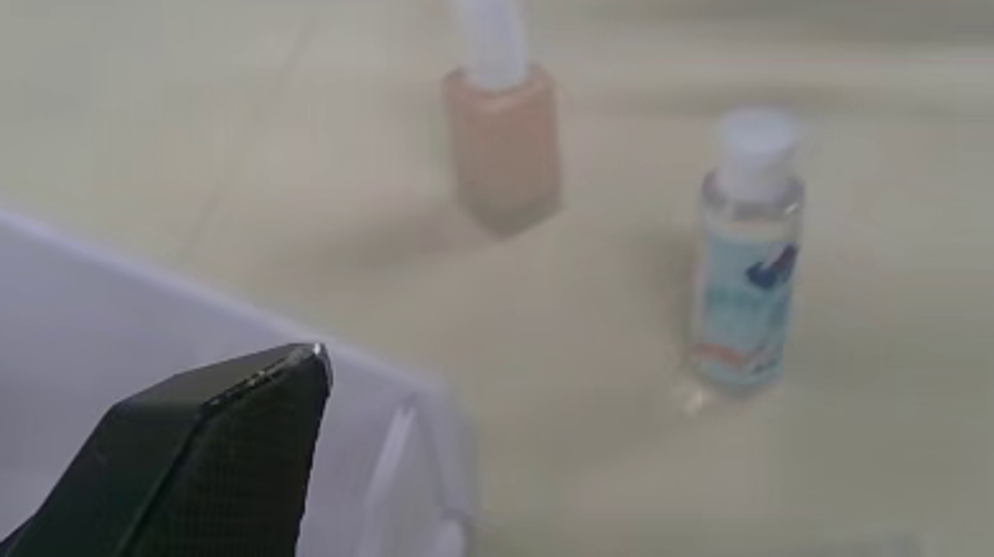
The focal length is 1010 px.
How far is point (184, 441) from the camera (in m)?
0.07
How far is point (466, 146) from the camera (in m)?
0.40
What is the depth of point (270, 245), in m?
0.43
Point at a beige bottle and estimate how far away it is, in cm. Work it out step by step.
Pixel: (497, 97)
Endpoints: (446, 100), (552, 84)
Apparent size = √((552 - 446)² + (100 - 84)²) = 107 px
True size ≈ 4.1 cm
Distance from the camera = focal length × true size / apparent size = 1010 × 4.1 / 107 = 38.7 cm
